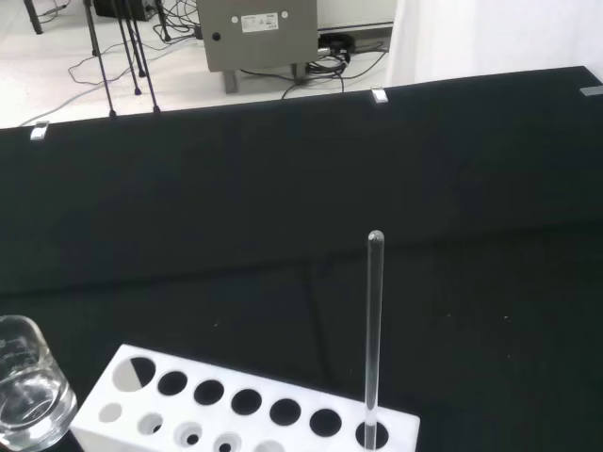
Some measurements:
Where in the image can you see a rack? 245,415
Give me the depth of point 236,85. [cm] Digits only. 242.6
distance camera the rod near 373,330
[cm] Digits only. 32.3
